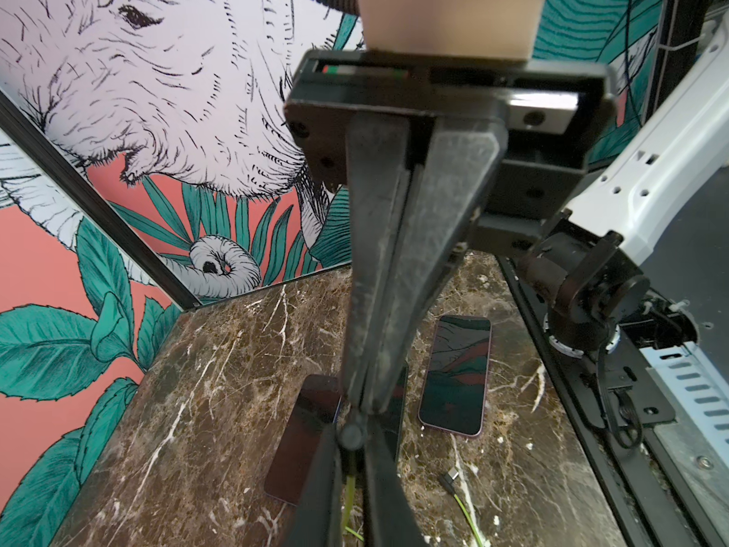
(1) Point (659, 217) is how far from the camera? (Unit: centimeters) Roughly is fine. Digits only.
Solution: 27
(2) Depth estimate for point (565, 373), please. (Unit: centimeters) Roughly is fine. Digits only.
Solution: 35
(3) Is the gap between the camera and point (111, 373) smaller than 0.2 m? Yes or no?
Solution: No
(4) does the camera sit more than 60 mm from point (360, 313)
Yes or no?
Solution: Yes
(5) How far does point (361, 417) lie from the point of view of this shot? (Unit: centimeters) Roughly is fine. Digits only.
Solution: 9
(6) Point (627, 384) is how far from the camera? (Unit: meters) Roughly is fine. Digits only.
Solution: 0.31
